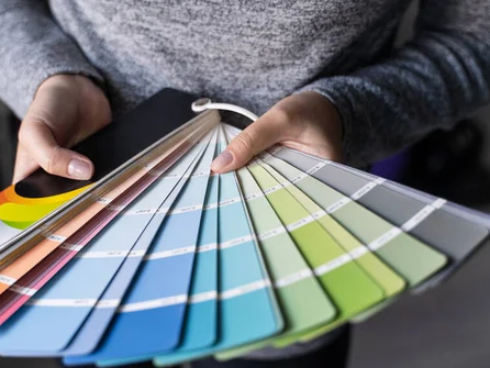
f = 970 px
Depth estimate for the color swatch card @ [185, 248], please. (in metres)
0.686 metres.
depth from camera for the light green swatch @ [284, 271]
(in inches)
26.0 inches.
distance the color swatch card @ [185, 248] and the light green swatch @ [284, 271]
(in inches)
2.9 inches.
